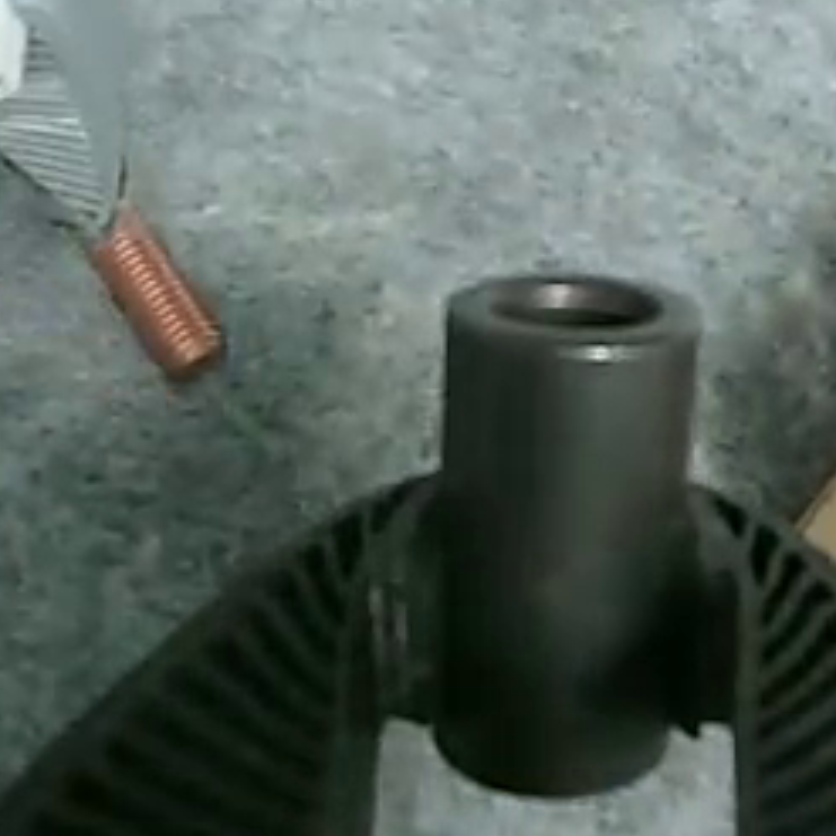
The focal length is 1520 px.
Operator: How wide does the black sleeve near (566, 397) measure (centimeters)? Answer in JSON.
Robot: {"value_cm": 2.0}
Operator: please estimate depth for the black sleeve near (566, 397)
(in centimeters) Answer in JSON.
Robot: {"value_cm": 11.0}
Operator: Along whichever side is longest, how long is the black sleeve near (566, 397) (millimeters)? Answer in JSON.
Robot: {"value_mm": 40}
